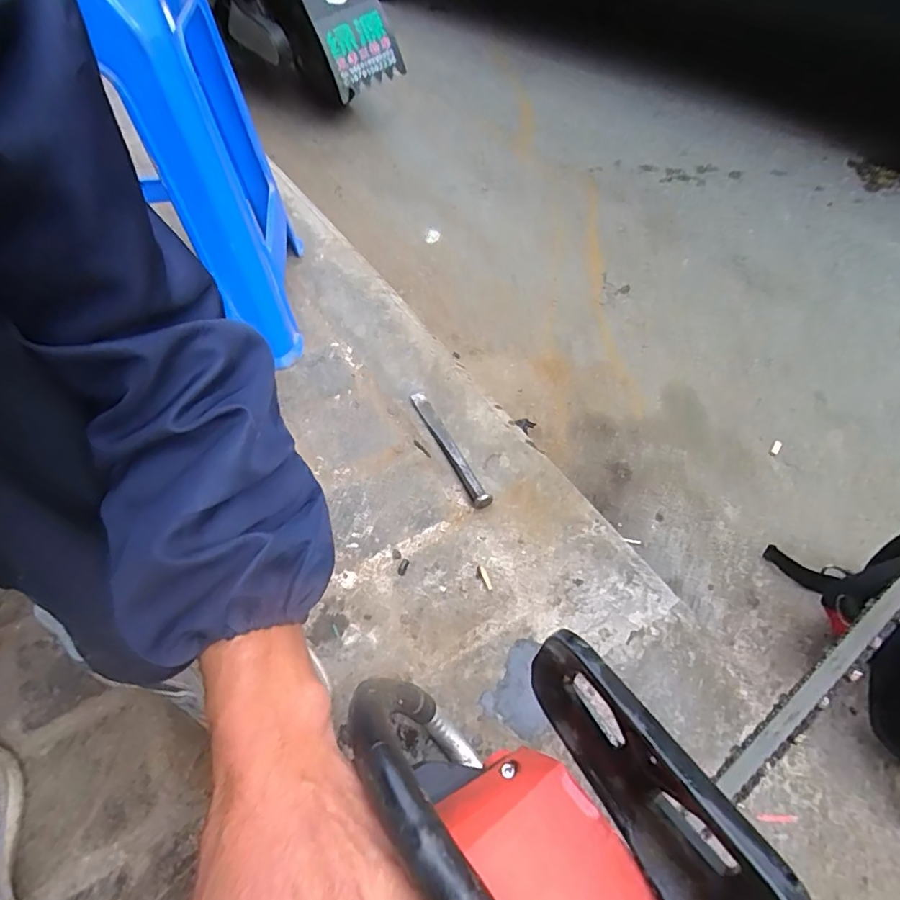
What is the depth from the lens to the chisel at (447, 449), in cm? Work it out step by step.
Opposite edges: (412, 394), (486, 507)
True span across the view ≈ 17.1 cm
Apparent span = √((486 − 412)² + (507 − 394)²) = 135 px
Focal length ≈ 530 px
Depth = focal length × true span / apparent span = 530 × 17.1 / 135 = 67.1 cm
